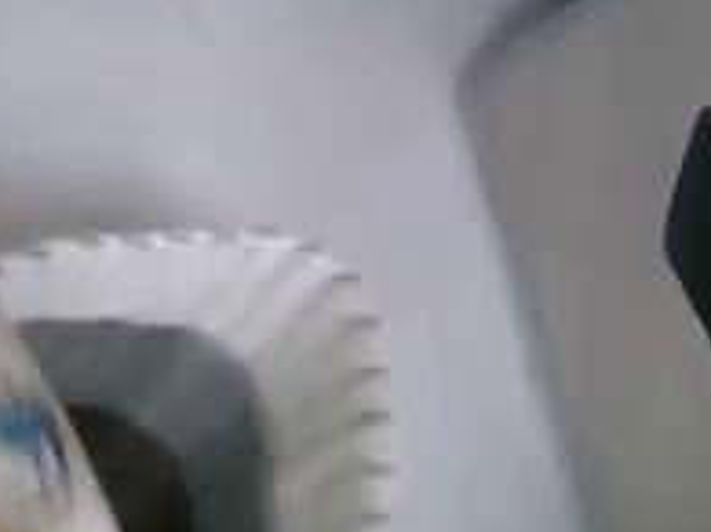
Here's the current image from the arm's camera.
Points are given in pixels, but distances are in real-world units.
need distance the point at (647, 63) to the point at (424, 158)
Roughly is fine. 1 ft
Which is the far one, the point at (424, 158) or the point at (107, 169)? the point at (424, 158)
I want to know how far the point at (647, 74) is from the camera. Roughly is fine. 4 ft
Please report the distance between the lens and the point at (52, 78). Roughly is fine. 4 ft
